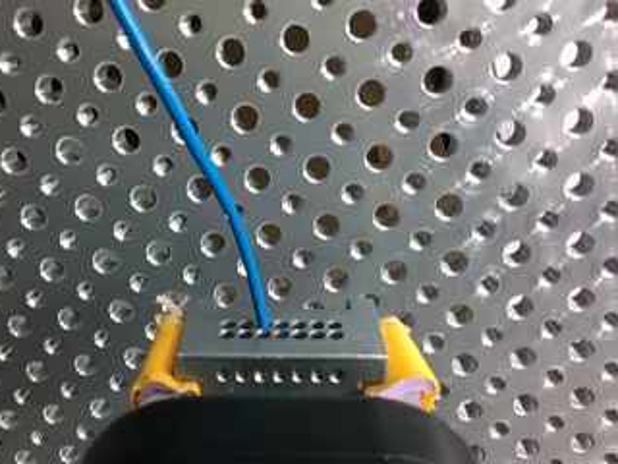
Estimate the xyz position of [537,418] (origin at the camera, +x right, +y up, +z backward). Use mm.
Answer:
(85, -69, -220)

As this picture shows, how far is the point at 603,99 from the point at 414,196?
0.062m

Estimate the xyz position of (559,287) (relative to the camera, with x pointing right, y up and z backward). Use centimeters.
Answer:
(8.4, -1.9, -20.3)

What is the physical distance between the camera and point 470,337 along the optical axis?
0.209 m

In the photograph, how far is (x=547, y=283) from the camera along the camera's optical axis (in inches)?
8.00

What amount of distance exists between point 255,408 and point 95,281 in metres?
0.132

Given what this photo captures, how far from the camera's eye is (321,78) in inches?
7.14

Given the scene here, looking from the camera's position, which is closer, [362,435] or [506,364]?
[362,435]

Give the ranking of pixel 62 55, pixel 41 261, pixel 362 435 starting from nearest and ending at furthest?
pixel 362 435 → pixel 62 55 → pixel 41 261

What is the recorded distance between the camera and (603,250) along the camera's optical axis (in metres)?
0.198

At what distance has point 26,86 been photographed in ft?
0.602

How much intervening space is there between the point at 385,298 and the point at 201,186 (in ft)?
0.247

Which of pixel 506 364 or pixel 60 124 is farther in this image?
pixel 506 364

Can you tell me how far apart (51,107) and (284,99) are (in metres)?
0.076

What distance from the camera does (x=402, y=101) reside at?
183mm

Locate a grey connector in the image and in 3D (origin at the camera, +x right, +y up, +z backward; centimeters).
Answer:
(282,348), at (-0.6, -2.5, -12.2)

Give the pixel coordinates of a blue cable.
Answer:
(194, 145)

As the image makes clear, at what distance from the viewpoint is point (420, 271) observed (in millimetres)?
202

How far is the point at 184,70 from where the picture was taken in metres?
0.181
